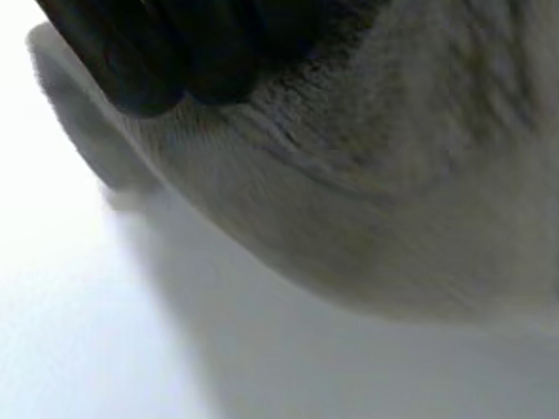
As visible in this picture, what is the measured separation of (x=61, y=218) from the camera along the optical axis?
8.53 inches

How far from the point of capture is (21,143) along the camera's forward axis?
0.850 ft

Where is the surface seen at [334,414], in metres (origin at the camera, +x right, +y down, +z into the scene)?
(0.011, 0.039, 0.148)

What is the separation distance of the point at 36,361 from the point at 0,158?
97 mm

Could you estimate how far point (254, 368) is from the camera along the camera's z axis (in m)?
0.159

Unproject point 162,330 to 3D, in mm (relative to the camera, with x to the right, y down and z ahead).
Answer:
(-26, 27, 175)

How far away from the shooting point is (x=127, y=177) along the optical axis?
0.207 metres

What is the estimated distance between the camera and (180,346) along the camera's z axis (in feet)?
0.559

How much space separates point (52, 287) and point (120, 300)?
2.6 cm

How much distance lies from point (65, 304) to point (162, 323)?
0.034 meters

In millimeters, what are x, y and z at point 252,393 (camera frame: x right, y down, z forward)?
(-5, 37, 157)

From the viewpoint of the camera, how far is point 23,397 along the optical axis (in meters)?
0.184

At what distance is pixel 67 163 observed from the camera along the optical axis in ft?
0.758

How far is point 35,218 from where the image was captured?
22.4 cm

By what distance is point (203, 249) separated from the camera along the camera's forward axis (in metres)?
0.182
